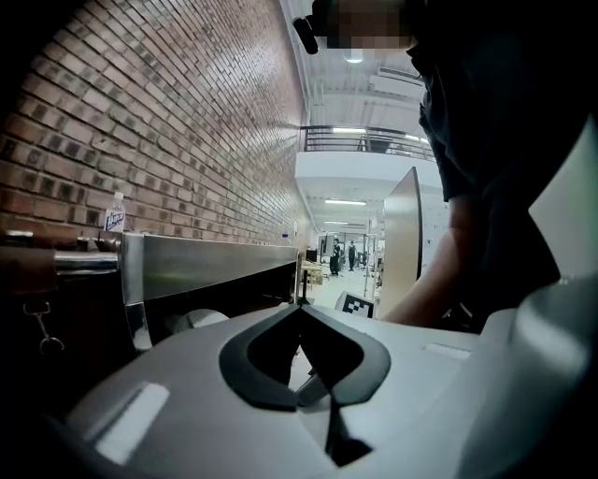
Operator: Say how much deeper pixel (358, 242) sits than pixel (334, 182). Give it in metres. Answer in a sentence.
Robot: That's about 2.02 metres.
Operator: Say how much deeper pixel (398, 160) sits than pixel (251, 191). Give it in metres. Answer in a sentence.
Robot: That's about 1.14 metres.
